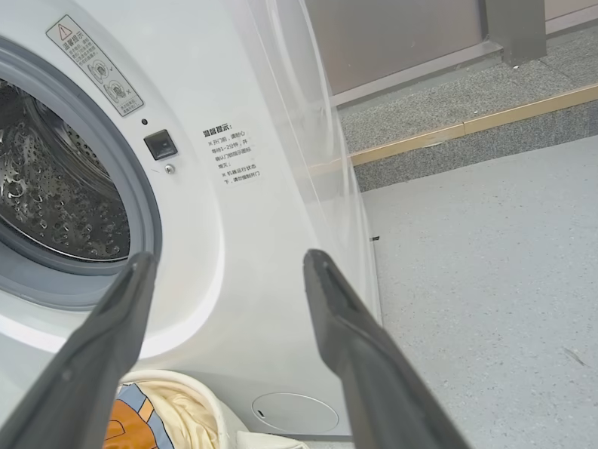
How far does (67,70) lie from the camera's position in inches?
10.36

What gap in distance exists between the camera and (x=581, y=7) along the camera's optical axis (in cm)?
105.8

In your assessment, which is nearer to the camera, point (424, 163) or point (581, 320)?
point (581, 320)

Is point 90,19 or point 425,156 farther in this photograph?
point 425,156

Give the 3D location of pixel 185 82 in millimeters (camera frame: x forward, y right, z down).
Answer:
(249, -79, -100)

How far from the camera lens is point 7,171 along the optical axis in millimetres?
558

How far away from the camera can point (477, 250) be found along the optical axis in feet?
2.561

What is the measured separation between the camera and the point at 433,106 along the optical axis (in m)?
1.048

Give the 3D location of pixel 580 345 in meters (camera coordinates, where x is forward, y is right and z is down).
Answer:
(0.596, 0.391, 0.169)

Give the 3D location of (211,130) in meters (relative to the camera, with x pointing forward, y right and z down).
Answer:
(0.269, -0.065, -0.070)

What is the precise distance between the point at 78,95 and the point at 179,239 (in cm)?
16.3

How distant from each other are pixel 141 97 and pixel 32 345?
0.441 m

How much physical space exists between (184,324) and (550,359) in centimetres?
51.3

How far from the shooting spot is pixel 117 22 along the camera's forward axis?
22.6 centimetres

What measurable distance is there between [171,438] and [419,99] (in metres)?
1.032

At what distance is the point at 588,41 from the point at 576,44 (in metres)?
0.026

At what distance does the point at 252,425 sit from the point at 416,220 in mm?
567

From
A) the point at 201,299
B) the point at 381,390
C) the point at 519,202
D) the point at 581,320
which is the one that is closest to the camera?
the point at 381,390

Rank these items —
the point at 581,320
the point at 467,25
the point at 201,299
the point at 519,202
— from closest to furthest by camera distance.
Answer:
the point at 201,299
the point at 581,320
the point at 519,202
the point at 467,25

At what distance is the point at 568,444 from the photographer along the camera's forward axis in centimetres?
50.3

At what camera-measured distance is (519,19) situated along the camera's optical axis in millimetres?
1032

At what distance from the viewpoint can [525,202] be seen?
2.785 feet

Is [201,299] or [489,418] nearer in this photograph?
[201,299]
